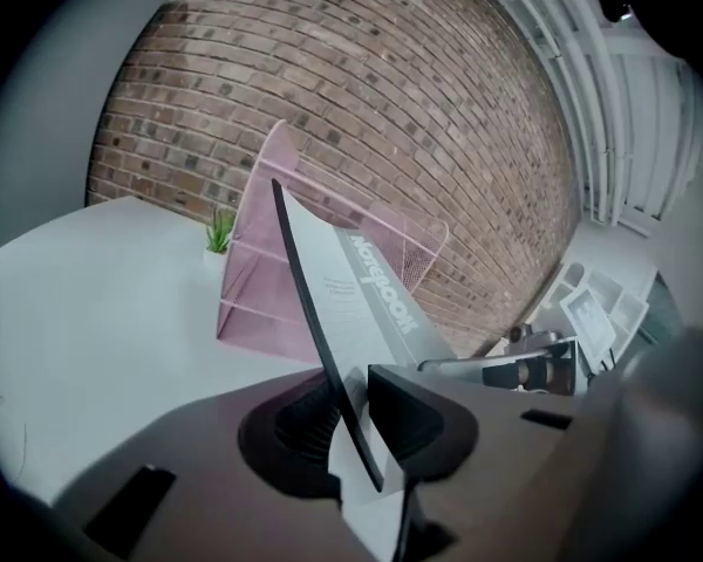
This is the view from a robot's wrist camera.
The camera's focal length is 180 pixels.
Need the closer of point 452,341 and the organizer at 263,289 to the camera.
the organizer at 263,289
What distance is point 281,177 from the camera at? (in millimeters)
roughly 146 mm
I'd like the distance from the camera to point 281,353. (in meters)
roughly 0.259 m
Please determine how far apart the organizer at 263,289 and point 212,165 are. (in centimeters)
roughly 47.2 cm
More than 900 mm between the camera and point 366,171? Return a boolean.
false
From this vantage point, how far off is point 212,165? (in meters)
roughly 0.378 m
